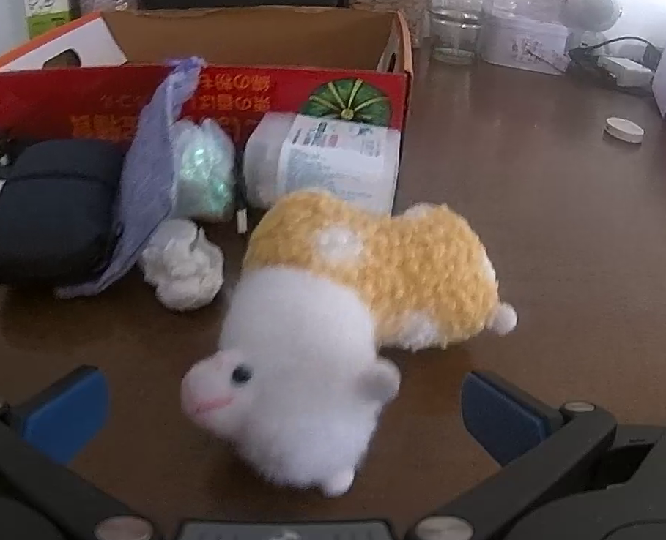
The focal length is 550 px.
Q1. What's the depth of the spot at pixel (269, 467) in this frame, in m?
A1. It's roughly 0.16 metres from the lens.

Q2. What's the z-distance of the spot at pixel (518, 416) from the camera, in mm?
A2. Around 105 millimetres.

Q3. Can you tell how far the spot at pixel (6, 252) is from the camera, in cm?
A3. Approximately 22 centimetres.

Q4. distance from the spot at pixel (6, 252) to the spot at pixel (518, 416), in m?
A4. Close to 0.23 metres.

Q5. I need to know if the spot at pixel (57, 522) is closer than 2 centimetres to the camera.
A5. Nope.

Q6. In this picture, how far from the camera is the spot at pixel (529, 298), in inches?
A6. It's 11 inches away.

